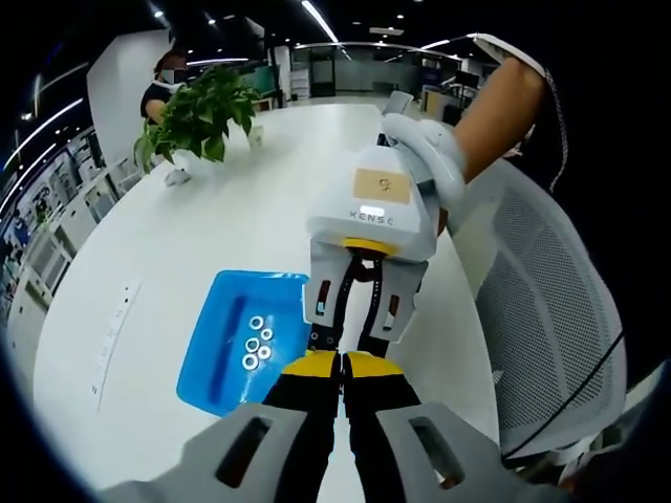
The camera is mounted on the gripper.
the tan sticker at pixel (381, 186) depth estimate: 91 mm.
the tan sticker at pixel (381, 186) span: 24 mm.
